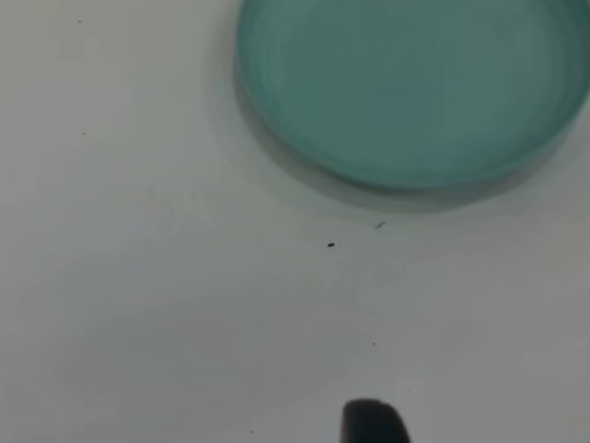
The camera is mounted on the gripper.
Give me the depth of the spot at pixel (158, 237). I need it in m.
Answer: Seen from the camera, the spot at pixel (158, 237) lies at a depth of 0.477 m.
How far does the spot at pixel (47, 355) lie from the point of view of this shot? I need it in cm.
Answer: Measured from the camera, the spot at pixel (47, 355) is 44.6 cm away.
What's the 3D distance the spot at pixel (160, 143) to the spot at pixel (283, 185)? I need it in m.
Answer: The actual distance between the spot at pixel (160, 143) and the spot at pixel (283, 185) is close to 0.075 m.
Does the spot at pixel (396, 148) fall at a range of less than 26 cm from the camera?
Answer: no
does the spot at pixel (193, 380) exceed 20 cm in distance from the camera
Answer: yes
